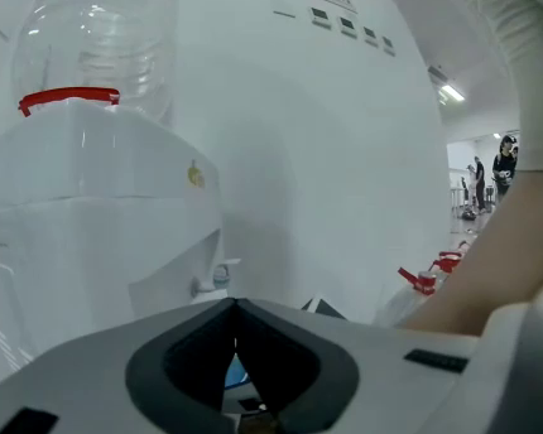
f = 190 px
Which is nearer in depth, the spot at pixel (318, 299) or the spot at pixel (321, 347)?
spot at pixel (321, 347)
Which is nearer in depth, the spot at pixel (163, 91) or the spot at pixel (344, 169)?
spot at pixel (163, 91)
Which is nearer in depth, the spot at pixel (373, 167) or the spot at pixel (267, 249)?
spot at pixel (267, 249)
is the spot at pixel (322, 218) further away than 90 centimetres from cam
no
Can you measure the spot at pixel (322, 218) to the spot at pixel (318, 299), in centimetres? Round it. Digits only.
35
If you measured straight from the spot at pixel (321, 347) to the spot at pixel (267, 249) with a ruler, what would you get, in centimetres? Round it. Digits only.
42
